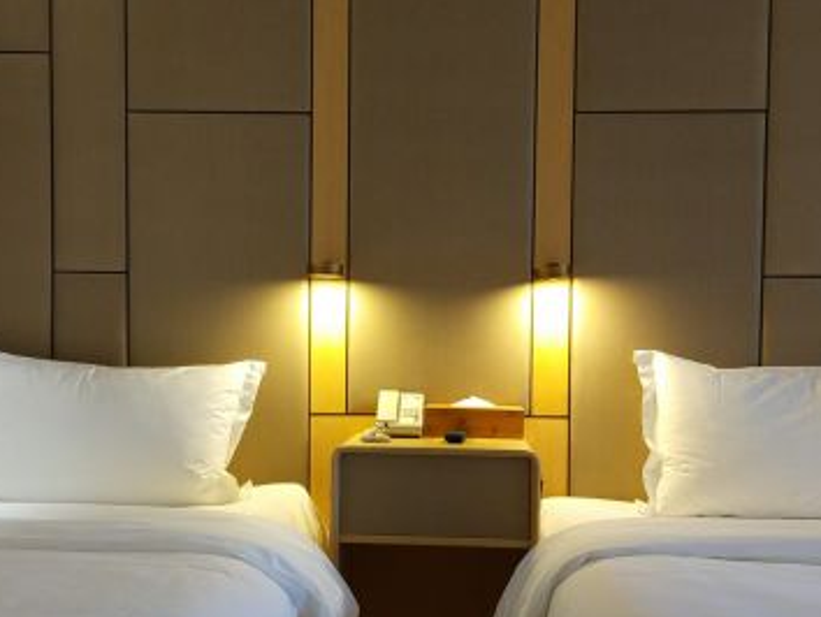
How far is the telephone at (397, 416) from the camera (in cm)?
275.5
